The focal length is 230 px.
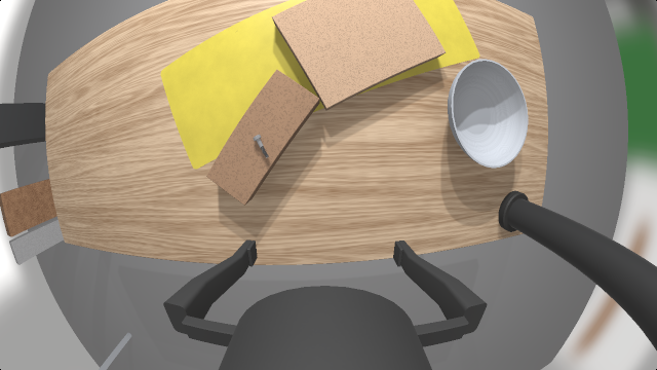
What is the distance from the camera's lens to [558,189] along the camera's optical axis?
1.356 m

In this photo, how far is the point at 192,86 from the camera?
1.102 feet

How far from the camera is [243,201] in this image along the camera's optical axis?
0.337 metres

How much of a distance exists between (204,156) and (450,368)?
2886 mm

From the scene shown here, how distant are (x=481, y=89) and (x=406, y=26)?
18.6 cm

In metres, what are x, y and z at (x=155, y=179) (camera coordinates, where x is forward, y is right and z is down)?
(0.366, -0.334, -0.011)

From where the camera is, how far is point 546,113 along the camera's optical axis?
1.196ft

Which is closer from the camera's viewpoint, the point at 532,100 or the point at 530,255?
the point at 532,100

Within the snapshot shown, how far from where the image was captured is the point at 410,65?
0.315 m

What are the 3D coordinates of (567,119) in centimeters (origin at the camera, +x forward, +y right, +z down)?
(122.9, 210.0, -57.4)

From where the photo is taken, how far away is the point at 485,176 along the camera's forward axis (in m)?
0.389

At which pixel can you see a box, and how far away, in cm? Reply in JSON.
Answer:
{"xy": [355, 43], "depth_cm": 30.6}

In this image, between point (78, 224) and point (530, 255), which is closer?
point (78, 224)

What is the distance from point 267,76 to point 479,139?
1.285 ft

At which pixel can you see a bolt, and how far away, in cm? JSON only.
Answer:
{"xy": [261, 145], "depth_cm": 31.2}

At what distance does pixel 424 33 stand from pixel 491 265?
182.9 cm

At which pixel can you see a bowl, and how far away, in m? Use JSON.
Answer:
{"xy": [488, 113], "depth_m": 0.360}

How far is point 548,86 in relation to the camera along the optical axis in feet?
3.841

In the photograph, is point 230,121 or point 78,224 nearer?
point 230,121

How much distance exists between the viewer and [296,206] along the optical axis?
0.386m
